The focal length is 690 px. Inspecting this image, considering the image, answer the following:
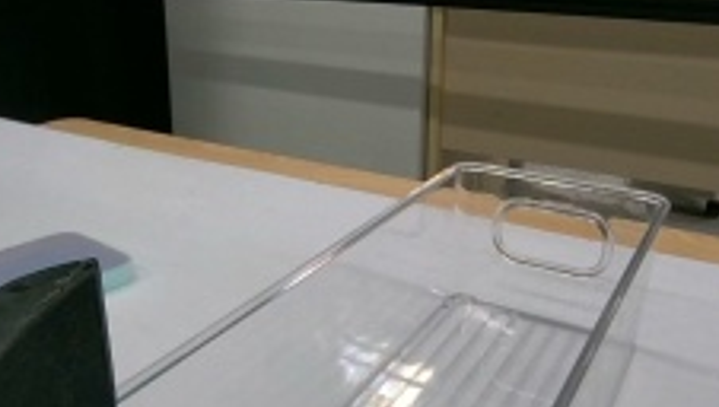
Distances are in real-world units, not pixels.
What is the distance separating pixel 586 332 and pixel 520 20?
1208 mm

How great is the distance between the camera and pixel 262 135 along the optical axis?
181.4 cm

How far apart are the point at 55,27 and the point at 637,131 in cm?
127.8

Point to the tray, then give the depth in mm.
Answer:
(427, 399), 276 mm

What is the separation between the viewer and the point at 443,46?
1533 mm

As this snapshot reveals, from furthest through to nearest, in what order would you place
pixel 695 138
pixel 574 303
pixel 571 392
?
1. pixel 695 138
2. pixel 574 303
3. pixel 571 392

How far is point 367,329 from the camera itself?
0.909 feet

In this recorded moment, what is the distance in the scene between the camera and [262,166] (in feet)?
2.050

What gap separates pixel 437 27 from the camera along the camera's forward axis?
1.521 meters

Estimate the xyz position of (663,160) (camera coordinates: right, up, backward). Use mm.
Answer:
(608, 85, -1378)

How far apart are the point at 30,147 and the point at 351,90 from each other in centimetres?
109.7

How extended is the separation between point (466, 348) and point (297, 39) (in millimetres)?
1447

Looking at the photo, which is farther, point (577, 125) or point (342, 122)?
point (342, 122)

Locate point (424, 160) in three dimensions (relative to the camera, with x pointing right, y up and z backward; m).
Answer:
(0.153, 0.099, -1.620)

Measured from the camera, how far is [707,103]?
130.1 centimetres

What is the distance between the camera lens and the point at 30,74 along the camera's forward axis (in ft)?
5.071

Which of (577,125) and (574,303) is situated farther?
(577,125)

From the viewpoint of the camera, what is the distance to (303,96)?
5.629 feet
